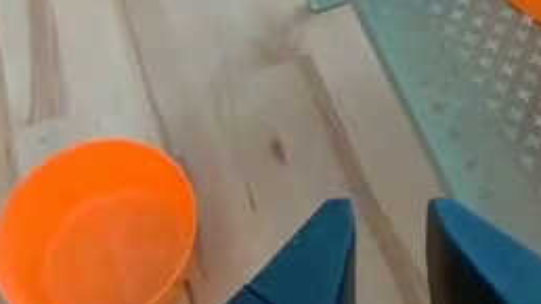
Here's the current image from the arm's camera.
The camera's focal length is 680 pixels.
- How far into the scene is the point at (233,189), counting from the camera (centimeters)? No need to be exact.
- Roughly 46 centimeters.
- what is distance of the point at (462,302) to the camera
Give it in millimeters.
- Roughly 86 millimeters.
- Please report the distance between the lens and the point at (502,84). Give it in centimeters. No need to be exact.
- Roughly 32 centimeters.
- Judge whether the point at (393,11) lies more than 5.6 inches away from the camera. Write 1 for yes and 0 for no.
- 1
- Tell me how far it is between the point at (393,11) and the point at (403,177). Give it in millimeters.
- Roughly 139 millimeters.
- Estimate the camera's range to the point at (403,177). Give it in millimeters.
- Roughly 452 millimeters.
